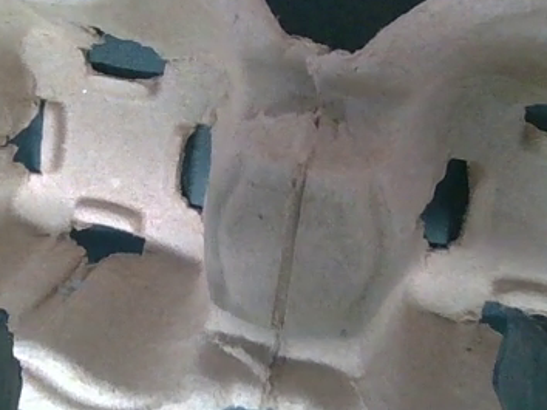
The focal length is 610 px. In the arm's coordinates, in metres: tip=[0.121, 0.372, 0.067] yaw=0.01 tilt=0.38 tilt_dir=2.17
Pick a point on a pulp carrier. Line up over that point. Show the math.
Pulp carrier: at (278, 231)
Spot straight below the gripper: (274, 314)
Gap right in the picture ≈ 0.001 m
Gap up in the picture ≈ 0.016 m
Picture right, in the arm's axes = (cos(yaw), sin(yaw)) = (cos(0.01), sin(0.01)) = (1.000, 0.010)
Picture up, in the arm's axes = (-sin(yaw), cos(yaw)) = (-0.010, 1.000)
Move = gap right × picture right + gap up × picture up = 0.001 × (1.000, 0.010) + 0.016 × (-0.010, 1.000) = (0.001, 0.016) m
Goal = tip + move = (0.121, 0.372) + (0.001, 0.016) = (0.122, 0.388) m
Length of the move = √(0.001² + 0.016²) = 0.016 m
Already lined up (within 0.02 m)? 0.016 < 0.02, so yes
